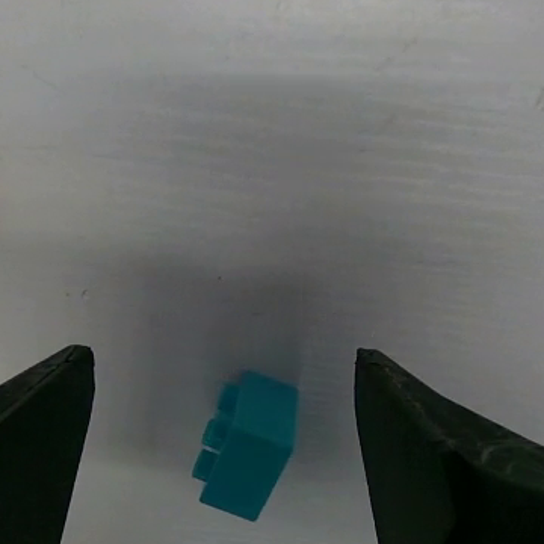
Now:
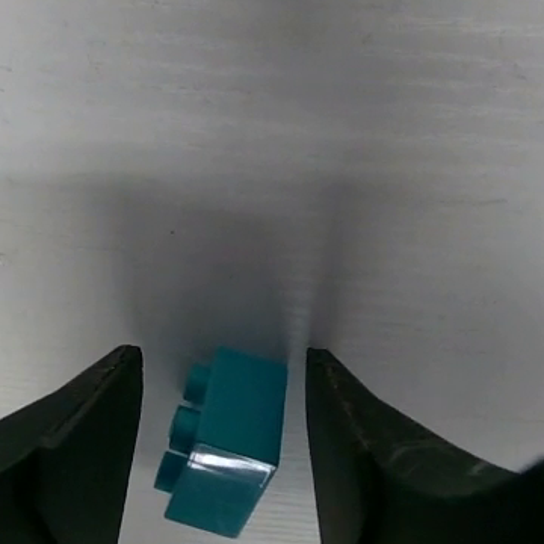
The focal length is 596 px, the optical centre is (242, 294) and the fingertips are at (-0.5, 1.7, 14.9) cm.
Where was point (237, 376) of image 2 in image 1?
[260, 393]
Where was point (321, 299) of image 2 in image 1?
[326, 336]
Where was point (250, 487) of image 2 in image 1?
[269, 476]
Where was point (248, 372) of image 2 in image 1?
[269, 391]
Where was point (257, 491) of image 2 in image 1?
[274, 480]
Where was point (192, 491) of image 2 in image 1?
[223, 480]
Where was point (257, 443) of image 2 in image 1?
[276, 445]
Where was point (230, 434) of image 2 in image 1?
[254, 437]
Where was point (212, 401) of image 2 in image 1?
[241, 411]
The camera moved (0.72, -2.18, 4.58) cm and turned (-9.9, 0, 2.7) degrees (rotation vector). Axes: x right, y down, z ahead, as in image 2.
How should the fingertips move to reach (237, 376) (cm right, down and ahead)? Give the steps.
Same point in image 1: (260, 393)
Lens distortion: small
Without the rotation = (260, 393) rotated by (9.9, 0, -2.7) degrees = (262, 288)
Parallax in y = 288 − 376 = -88 px
Pixels from centre = 288 − 294 = -6 px
Depth = (focal length × move down − pixels from centre × move ahead) / parallax = (596 × (-2.18) − (-6) × 4.58) / (-88) = (-1299.28 − (-27.48)) / (-88) = -1271.8 / (-88) = 14.5 cm
Right of the camera = (x − centre x) × depth / focal length = (237 − 242) × 14.5 / 596 = -0.1 cm
Down from the camera = (y − centre y) × depth / focal length = (376 − 294) × 14.5 / 596 = 2.0 cm
Offset = (right, down, depth) − fingertips = (-0.1, 2.0, 14.5) − (-0.5, 1.7, 14.9) = (0.4, 0.3, -0.4) cm
Would closing now pinch that exact spot? yes
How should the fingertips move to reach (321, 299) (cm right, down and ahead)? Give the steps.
Same point in image 1: (326, 336)
Lens distortion: small
Without the rotation = (326, 336) rotated by (9.9, 0, -2.7) degrees = (326, 229)
Parallax in y = 229 − 299 = -70 px
Pixels from centre = 229 − 294 = -65 px
Depth = (focal length × move down − pixels from centre × move ahead) / parallax = (596 × (-2.18) − (-65) × 4.58) / (-70) = (-1299.28 − (-297.7)) / (-70) = -1001.58 / (-70) = 14.3 cm
Right of the camera = (x − centre x) × depth / focal length = (321 − 242) × 14.3 / 596 = 1.9 cm
Down from the camera = (y − centre y) × depth / focal length = (299 − 294) × 14.3 / 596 = 0.1 cm
Offset = (right, down, depth) − fingertips = (1.9, 0.1, 14.3) − (-0.5, 1.7, 14.9) = (2.4, -1.6, -0.6) cm
Would closing now pinch that exact spot? maybe
